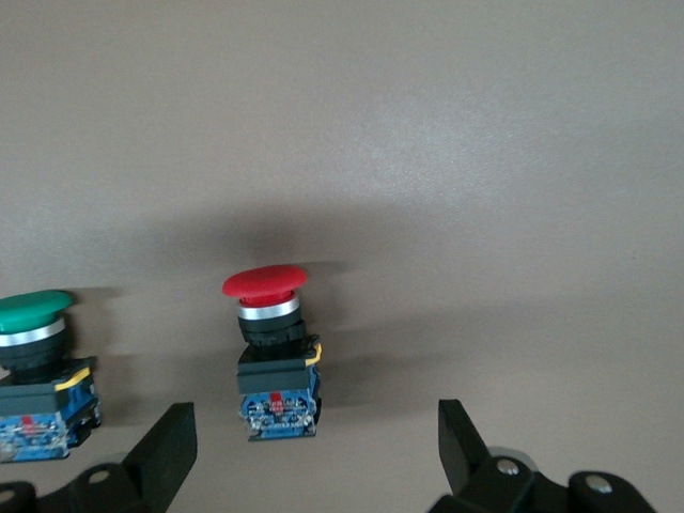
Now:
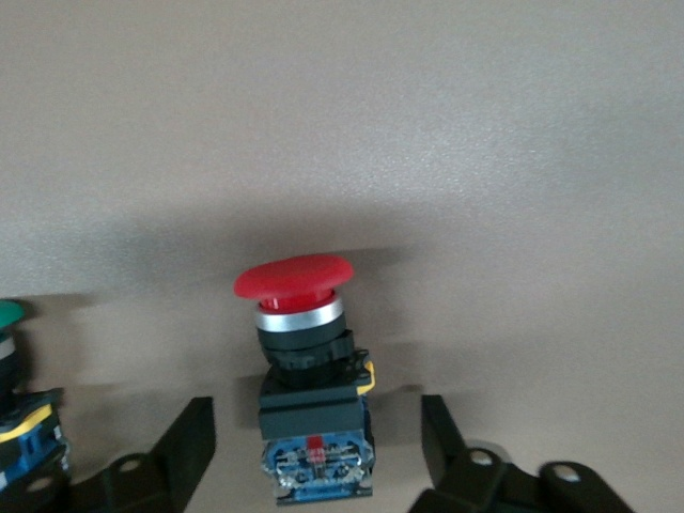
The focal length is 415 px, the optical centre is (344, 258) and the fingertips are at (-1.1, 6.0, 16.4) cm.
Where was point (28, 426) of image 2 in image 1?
[74, 381]
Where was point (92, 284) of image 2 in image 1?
[120, 281]
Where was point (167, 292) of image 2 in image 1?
[175, 288]
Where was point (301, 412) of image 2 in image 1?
[266, 376]
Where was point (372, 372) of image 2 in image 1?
[319, 350]
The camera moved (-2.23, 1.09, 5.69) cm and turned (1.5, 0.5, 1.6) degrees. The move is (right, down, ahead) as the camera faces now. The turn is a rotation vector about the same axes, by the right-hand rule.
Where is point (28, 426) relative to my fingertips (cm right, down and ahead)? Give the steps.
In image 1: (74, 381)
Lens distortion: small
Corrected for the turn = (74, 381) rotated by (-1.5, -0.5, -1.6) degrees = (70, 401)
Shift in x = 70 - 28 = 42 px
Pixels from centre = 70 - 344 = -274 px
Depth = (focal length * move right - pixels from centre * move ahead) / shift = (415 * (-2.23) - (-274) * 5.69) / 42 = (-925.45 - (-1559.06)) / 42 = 633.61 / 42 = 15.1 cm
Right of the camera = (x - centre x) * depth / focal length = (28 - 344) * 15.1 / 415 = -11.5 cm
Down from the camera = (y - centre y) * depth / focal length = (426 - 258) * 15.1 / 415 = 6.1 cm
Offset = (right, down, depth) - fingertips = (-11.5, 6.1, 15.1) - (-1.1, 6.0, 16.4) = (-10.4, 0.1, -1.3) cm
Is that point where the fingertips would close? no
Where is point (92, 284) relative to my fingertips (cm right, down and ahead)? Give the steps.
In image 1: (120, 281)
Lens distortion: small
Corrected for the turn = (120, 281) rotated by (-1.5, -0.5, -1.6) degrees = (116, 298)
Shift in x = 116 - 92 = 24 px
Pixels from centre = 116 - 344 = -228 px
Depth = (focal length * move right - pixels from centre * move ahead) / shift = (415 * (-2.23) - (-228) * 5.69) / 24 = (-925.45 - (-1297.32)) / 24 = 371.87 / 24 = 15.5 cm
Right of the camera = (x - centre x) * depth / focal length = (92 - 344) * 15.5 / 415 = -9.4 cm
Down from the camera = (y - centre y) * depth / focal length = (284 - 258) * 15.5 / 415 = 1.0 cm
Offset = (right, down, depth) - fingertips = (-9.4, 1.0, 15.5) - (-1.1, 6.0, 16.4) = (-8.3, -5.0, -0.9) cm
Is that point where the fingertips would close? no
